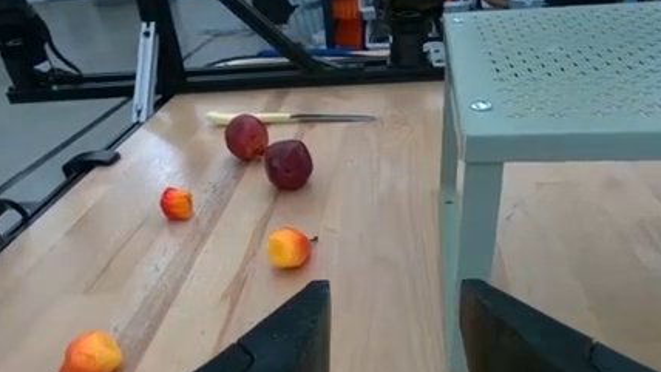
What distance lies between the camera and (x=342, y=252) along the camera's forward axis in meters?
0.388

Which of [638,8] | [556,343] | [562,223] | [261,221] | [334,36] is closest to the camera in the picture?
[556,343]

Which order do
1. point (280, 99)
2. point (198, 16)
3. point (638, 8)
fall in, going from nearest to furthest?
point (638, 8) < point (280, 99) < point (198, 16)

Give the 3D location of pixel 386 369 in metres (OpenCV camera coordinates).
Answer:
(0.033, 0.107, 0.285)

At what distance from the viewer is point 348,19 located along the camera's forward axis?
270.8 cm

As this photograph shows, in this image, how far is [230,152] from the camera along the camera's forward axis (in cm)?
57.7

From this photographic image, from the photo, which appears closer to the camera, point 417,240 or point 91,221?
point 417,240

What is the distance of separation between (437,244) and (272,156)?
0.178 meters

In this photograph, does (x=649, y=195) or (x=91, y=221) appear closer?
(x=649, y=195)

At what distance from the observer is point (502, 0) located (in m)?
2.196

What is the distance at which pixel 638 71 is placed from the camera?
237 millimetres

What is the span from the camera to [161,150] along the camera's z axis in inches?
23.60

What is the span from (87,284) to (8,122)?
122.06 inches

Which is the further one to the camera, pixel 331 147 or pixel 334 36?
pixel 334 36

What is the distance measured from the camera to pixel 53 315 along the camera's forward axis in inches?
13.99

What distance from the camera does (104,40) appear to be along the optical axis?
11.881 ft

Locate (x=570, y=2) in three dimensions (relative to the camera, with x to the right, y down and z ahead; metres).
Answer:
(1.051, -0.802, 2.211)

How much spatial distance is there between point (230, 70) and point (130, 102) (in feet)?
0.563

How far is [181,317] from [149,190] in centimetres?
20.8

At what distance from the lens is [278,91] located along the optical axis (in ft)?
2.472

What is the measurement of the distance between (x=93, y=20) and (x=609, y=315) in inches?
190.44

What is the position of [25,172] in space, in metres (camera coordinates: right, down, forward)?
(-1.370, -0.060, 2.299)

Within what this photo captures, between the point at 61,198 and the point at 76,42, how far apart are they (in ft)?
11.893
